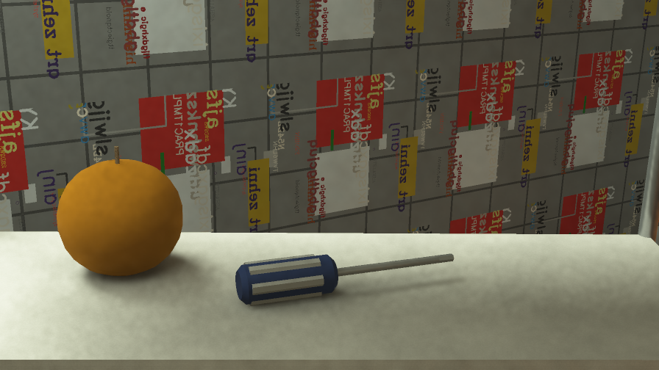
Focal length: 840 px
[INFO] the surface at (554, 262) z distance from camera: 52.8cm
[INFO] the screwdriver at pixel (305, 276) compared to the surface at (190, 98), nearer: The screwdriver at pixel (305, 276)
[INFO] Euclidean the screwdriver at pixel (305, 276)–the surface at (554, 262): 16.9cm
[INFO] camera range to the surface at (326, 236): 56.3cm
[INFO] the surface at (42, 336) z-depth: 42.7cm
